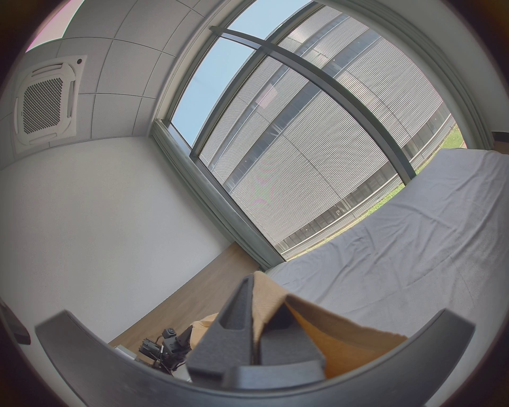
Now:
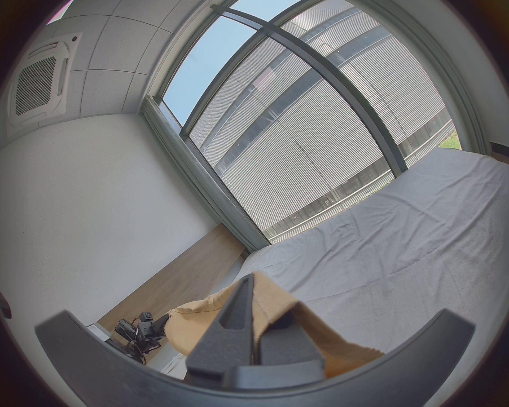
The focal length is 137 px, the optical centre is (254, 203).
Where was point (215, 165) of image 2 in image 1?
[223, 182]
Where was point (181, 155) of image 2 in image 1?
[190, 175]
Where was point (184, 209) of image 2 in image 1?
[196, 229]
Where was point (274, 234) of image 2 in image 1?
[286, 248]
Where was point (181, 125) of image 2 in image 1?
[191, 146]
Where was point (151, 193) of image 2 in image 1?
[163, 214]
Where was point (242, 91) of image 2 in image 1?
[246, 109]
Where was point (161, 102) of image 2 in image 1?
[170, 125]
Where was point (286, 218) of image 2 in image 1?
[298, 231]
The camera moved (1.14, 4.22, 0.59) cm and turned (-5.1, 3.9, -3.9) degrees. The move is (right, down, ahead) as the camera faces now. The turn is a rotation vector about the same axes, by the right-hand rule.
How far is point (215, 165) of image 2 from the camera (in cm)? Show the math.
In image 1: (223, 182)
Lens distortion: small
With the camera's turn undone = (223, 182) rotated by (5.1, -3.9, 3.9) degrees = (214, 166)
Disparity in x = 214 - 215 = -1 px, too small to triangulate
Depth ≈ 149.9 cm
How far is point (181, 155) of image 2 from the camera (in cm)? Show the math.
In image 1: (190, 175)
Lens distortion: too large to triangulate
Depth ≈ 135.2 cm
